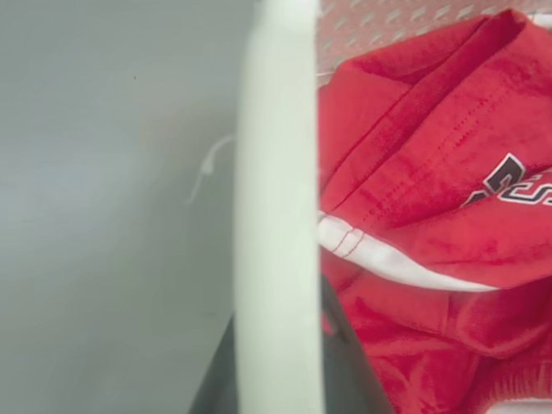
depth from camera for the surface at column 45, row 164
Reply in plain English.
Looks like 31.8 cm.
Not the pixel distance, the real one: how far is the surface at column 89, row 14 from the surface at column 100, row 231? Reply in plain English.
Looks like 16.8 cm.
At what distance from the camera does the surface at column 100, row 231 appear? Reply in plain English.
Its depth is about 31.3 cm.
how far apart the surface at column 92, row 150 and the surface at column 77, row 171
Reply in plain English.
It's about 2.0 cm.
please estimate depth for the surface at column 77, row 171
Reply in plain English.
Close to 32.1 cm.
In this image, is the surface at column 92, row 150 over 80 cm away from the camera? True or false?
False
